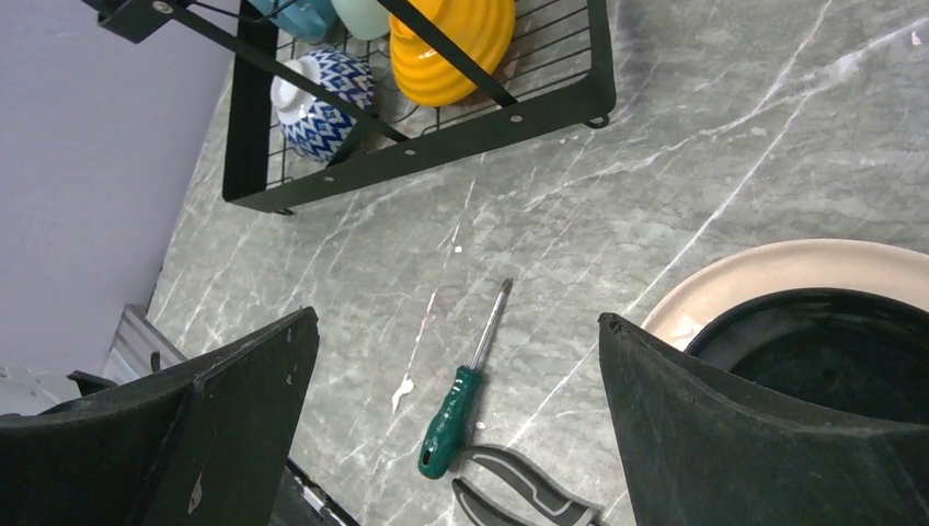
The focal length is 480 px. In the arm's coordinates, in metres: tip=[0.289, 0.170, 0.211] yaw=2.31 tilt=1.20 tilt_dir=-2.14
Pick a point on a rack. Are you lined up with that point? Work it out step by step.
Rack: at (504, 119)
Going straight down, the gripper lands at: (636, 351)
Gap right in the image ≈ -0.062 m
Gap up in the image ≈ 0.161 m
Image right, in the arm's axes = (cos(yaw), sin(yaw)) = (cos(2.31), sin(2.31)) = (-0.674, 0.739)
Image up, in the arm's axes = (-sin(yaw), cos(yaw)) = (-0.739, -0.674)
Move = gap right × image right + gap up × image up = -0.062 × (-0.674, 0.739) + 0.161 × (-0.739, -0.674) = (-0.077, -0.154) m
Target = tip + move = (0.289, 0.170) + (-0.077, -0.154) = (0.212, 0.016) m
Length of the move = √((-0.077)² + (-0.154)²) = 0.172 m
Lined up (within 0.02 m)? 0.172 ≥ 0.02, so no
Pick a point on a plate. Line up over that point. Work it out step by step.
Plate: at (879, 269)
Going straight down, the gripper lands at: (636, 351)
Gap right in the image ≈ 0.129 m
Gap up in the image ≈ 0.037 m
Image right, in the arm's axes = (cos(yaw), sin(yaw)) = (cos(2.31), sin(2.31)) = (-0.674, 0.739)
Image up, in the arm's axes = (-sin(yaw), cos(yaw)) = (-0.739, -0.674)
Move = gap right × image right + gap up × image up = 0.129 × (-0.674, 0.739) + 0.037 × (-0.739, -0.674) = (-0.114, 0.070) m
Target = tip + move = (0.289, 0.170) + (-0.114, 0.070) = (0.175, 0.240) m
Length of the move = √((-0.114)² + 0.070²) = 0.134 m
Lined up before moving (within 0.02 m)? 0.134 ≥ 0.02, so no
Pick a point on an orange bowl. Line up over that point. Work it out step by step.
Orange bowl: at (476, 22)
Going straight down, the gripper lands at: (636, 351)
Gap right in the image ≈ -0.084 m
Gap up in the image ≈ 0.250 m
Image right, in the arm's axes = (cos(yaw), sin(yaw)) = (cos(2.31), sin(2.31)) = (-0.674, 0.739)
Image up, in the arm's axes = (-sin(yaw), cos(yaw)) = (-0.739, -0.674)
Move = gap right × image right + gap up × image up = -0.084 × (-0.674, 0.739) + 0.250 × (-0.739, -0.674) = (-0.128, -0.231) m
Target = tip + move = (0.289, 0.170) + (-0.128, -0.231) = (0.161, -0.061) m
Length of the move = √((-0.128)² + (-0.231)²) = 0.264 m
Lined up before moving (within 0.02 m)? 0.264 ≥ 0.02, so no
